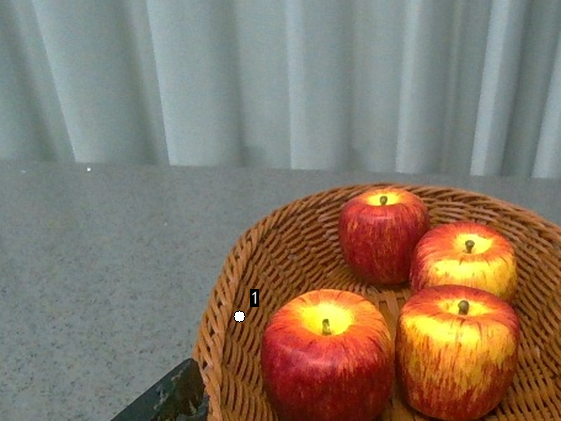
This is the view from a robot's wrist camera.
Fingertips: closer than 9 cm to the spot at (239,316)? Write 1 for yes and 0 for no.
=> 0
